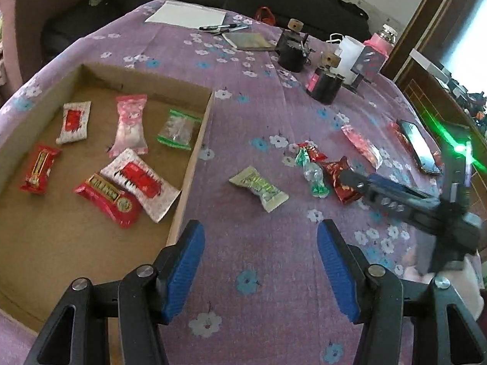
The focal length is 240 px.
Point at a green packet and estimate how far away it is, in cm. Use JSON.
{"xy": [271, 197], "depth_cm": 23.8}
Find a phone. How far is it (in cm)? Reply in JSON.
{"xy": [422, 154], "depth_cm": 44.6}
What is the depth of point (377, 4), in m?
1.37
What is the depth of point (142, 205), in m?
0.19
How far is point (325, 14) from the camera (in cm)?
133.0
